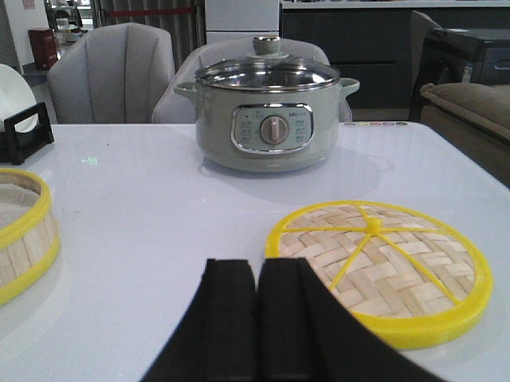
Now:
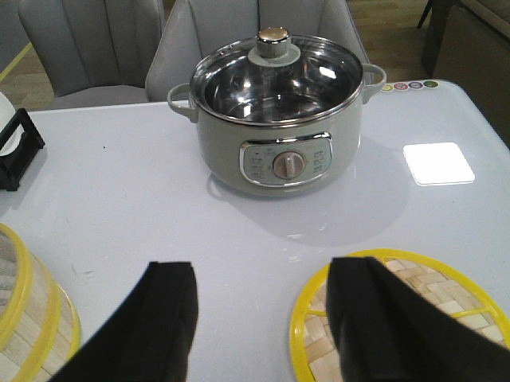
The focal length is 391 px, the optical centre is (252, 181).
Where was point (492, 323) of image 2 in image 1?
[454, 240]
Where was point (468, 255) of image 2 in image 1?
[435, 214]
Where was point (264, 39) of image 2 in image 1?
[260, 38]
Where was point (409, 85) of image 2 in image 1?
[382, 123]
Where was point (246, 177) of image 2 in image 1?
[236, 143]
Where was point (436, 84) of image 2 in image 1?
[406, 124]
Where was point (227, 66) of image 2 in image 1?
[226, 69]
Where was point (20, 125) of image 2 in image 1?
[37, 114]
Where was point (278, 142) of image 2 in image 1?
[266, 106]
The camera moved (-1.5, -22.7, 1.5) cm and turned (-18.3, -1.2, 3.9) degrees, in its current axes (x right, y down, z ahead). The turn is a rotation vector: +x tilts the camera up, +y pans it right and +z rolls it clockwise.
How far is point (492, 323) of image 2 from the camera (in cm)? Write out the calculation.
Same point in image 1: (454, 240)
Lens distortion: small
Corrected for the turn = (454, 240) rotated by (18.3, 1.2, -3.9) degrees = (466, 99)
Shift in y = 99 - 323 = -224 px
Pixels from centre = 99 - 181 = -82 px
Depth = (focal length × move down - pixels from centre × move ahead) / shift = (391 × (-22.7) - (-82) × 1.5) / (-224) = (-8875.7 - (-123)) / (-224) = -8752.7 / (-224) = 39.1 cm
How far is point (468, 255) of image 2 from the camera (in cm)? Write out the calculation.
Same point in image 1: (435, 214)
Lens distortion: small
Corrected for the turn = (435, 214) rotated by (18.3, 1.2, -3.9) degrees = (448, 73)
Shift in y = 73 - 255 = -182 px
Pixels from centre = 73 - 181 = -108 px
Depth = (focal length × move down - pixels from centre × move ahead) / shift = (391 × (-22.7) - (-108) × 1.5) / (-182) = (-8875.7 - (-162)) / (-182) = -8713.7 / (-182) = 47.9 cm
